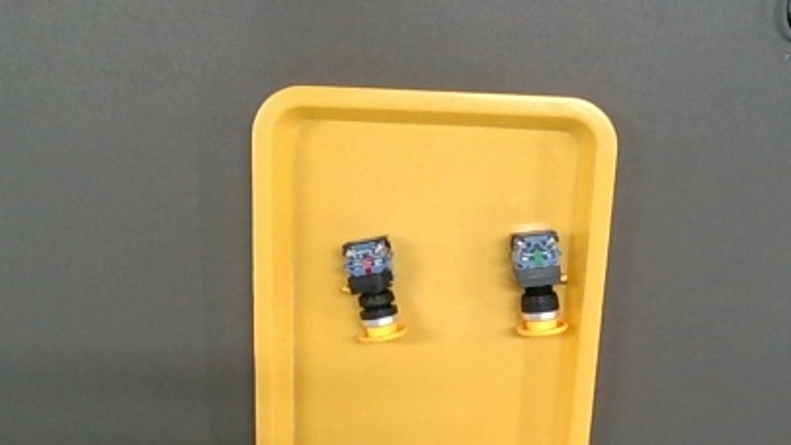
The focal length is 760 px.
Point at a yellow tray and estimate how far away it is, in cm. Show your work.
Pixel: (459, 418)
Edges: (255, 293), (600, 312)
Apparent size = sqrt((600 - 255)^2 + (312 - 293)^2) = 346 px
Real size ≈ 26.4 cm
Depth = focal length * real size / apparent size = 760 * 26.4 / 346 = 58.0 cm
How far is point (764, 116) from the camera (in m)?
0.56
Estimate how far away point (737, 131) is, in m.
0.56
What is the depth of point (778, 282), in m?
0.59
